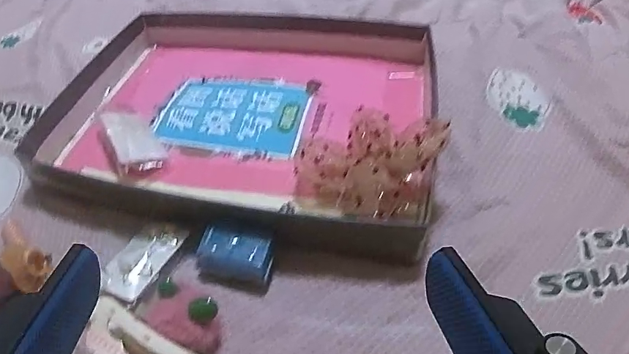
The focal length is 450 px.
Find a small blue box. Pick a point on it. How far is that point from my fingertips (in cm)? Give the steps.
Where the fingertips would meet: at (266, 256), depth: about 12.9 cm
Small blue box: at (231, 251), depth: about 25.7 cm
Ahead = object depth - fingertip depth = 25.7 - 12.9 = 12.8 cm
Right of the fingertips: about -1.9 cm
Down from the fingertips: about 3.3 cm
Distance = sqrt(ahead^2 + right^2 + down^2) = sqrt(12.8^2 + (-1.9)^2 + 3.3^2) = 13.4 cm
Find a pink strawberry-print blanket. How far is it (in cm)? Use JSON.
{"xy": [602, 188], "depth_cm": 26.0}
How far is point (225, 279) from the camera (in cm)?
26.4
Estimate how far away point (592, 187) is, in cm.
26.2
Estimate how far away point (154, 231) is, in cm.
28.8
